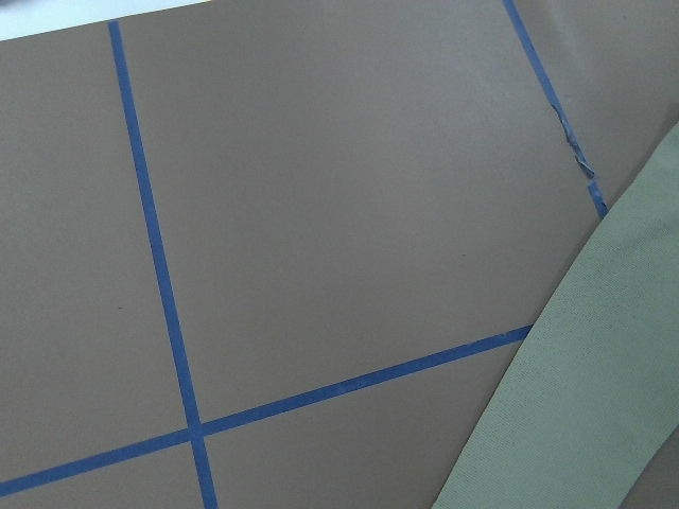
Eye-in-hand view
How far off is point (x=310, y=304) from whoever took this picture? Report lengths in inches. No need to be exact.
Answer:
Somewhere near 17 in.
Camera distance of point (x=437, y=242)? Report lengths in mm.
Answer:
That's 442 mm.
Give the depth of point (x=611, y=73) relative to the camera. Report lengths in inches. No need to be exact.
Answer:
About 20 in.
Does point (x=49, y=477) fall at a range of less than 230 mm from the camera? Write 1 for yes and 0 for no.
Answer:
0
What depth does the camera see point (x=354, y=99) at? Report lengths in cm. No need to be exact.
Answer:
It's about 48 cm away.
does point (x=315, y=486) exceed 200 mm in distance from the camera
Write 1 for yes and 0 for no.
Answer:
1
